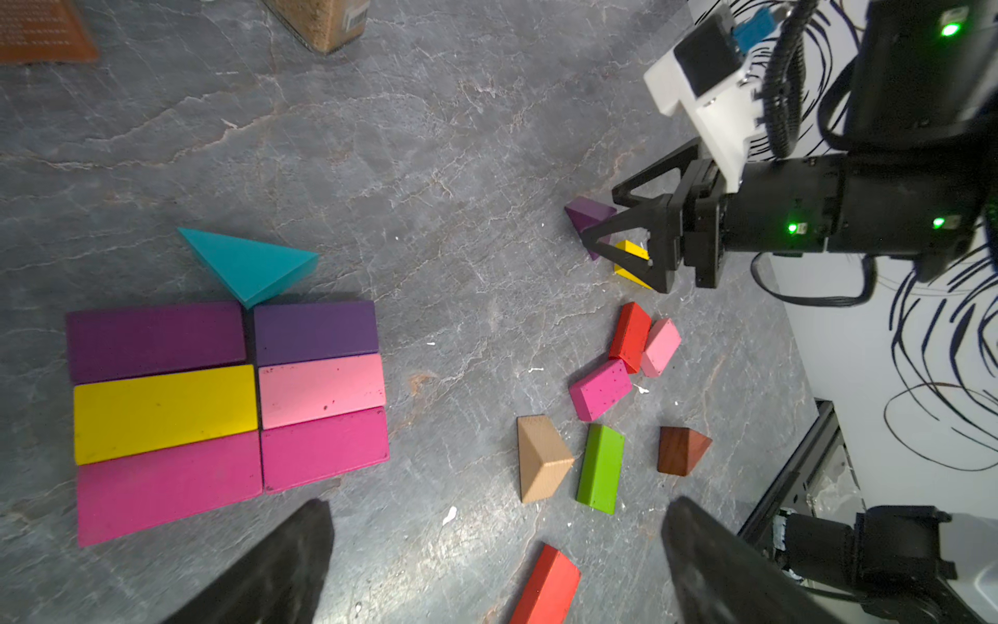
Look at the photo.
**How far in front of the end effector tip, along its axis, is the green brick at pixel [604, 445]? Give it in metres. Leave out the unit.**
0.150

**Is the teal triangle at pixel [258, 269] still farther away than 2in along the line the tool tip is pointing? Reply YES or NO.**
YES

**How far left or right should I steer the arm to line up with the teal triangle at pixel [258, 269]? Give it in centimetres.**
11.4 to the left

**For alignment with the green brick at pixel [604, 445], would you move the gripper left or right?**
right

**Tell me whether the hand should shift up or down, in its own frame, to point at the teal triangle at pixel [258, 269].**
up

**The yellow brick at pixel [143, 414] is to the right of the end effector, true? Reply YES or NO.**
NO

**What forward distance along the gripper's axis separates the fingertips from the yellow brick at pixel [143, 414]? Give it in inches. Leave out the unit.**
2.1

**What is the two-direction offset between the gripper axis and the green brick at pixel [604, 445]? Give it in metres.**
0.090 to the right, 0.132 down

